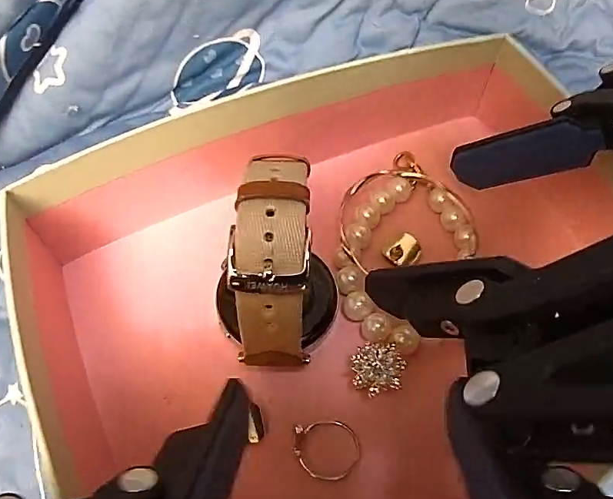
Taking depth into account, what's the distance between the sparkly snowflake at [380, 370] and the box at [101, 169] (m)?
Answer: about 0.109 metres
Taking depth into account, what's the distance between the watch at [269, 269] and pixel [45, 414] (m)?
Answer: about 0.065 metres
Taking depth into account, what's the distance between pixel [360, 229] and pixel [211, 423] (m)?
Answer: about 0.095 metres
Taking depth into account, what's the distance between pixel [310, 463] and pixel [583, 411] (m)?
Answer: about 0.091 metres
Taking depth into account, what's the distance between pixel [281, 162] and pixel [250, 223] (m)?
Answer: about 0.025 metres
